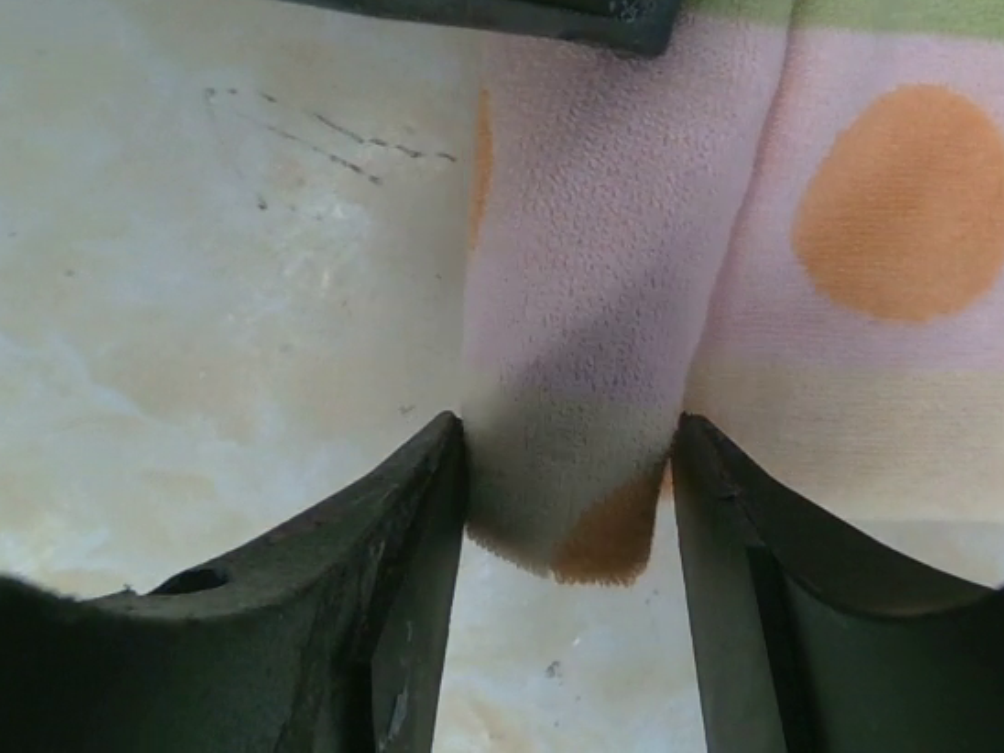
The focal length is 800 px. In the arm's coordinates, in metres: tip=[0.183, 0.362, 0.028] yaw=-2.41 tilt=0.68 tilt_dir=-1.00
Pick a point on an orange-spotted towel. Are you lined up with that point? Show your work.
Orange-spotted towel: pixel (922, 231)
Spot straight below the gripper: (575, 427)
Gap right in the picture ≈ 0.067 m
Gap up in the picture ≈ 0.037 m
Picture right, in the arm's axes = (cos(yaw), sin(yaw)) = (cos(-2.41), sin(-2.41)) = (-0.744, -0.668)
Picture up, in the arm's axes = (-sin(yaw), cos(yaw)) = (0.668, -0.744)
Move = gap right × picture right + gap up × picture up = 0.067 × (-0.744, -0.668) + 0.037 × (0.668, -0.744) = (-0.025, -0.072) m
Target = tip + move = (0.183, 0.362) + (-0.025, -0.072) = (0.158, 0.290) m
Length of the move = √((-0.025)² + (-0.072)²) = 0.076 m
Lined up (within 0.02 m)? 0.076 ≥ 0.02, so no
